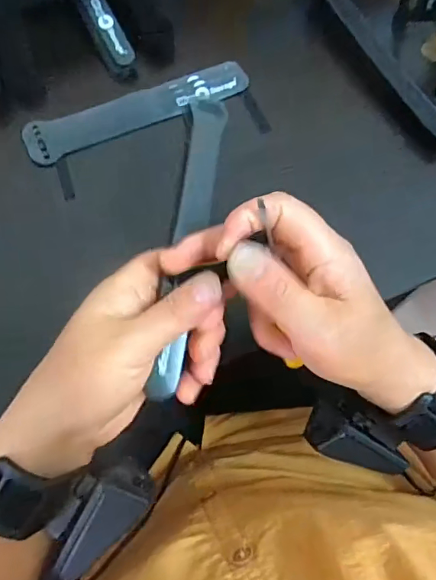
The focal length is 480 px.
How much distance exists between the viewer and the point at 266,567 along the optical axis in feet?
0.826

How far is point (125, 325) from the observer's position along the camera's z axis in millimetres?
256

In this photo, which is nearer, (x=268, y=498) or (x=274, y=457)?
(x=268, y=498)

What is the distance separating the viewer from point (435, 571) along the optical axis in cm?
22.6

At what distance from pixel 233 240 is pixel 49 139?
248 mm

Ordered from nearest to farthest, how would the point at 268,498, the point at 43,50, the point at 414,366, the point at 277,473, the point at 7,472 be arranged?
the point at 7,472 < the point at 414,366 < the point at 268,498 < the point at 277,473 < the point at 43,50

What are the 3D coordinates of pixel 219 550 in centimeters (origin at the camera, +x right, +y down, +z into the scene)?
(0.1, 14.4, 27.0)

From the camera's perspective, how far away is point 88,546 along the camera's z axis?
0.264 meters

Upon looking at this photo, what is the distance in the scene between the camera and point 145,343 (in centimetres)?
25.8

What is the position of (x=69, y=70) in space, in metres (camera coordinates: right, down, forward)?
(-0.134, -0.199, 0.437)

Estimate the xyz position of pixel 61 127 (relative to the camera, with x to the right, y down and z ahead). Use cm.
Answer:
(-13.5, -14.1, 41.6)

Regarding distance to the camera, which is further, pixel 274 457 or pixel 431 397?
pixel 274 457

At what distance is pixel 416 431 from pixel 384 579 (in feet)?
0.289

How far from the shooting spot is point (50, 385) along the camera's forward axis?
25.5 centimetres

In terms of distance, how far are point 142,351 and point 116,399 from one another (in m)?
0.028

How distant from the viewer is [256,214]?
244 mm

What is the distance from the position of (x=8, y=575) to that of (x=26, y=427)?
9.2 centimetres

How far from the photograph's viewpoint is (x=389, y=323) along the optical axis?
0.263 m

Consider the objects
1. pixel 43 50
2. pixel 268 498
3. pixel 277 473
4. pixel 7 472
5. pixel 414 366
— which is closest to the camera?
pixel 7 472

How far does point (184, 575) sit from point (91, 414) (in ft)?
0.324

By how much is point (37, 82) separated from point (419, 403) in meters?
0.403

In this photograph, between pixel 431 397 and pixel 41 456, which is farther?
pixel 431 397

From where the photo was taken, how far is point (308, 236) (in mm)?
246
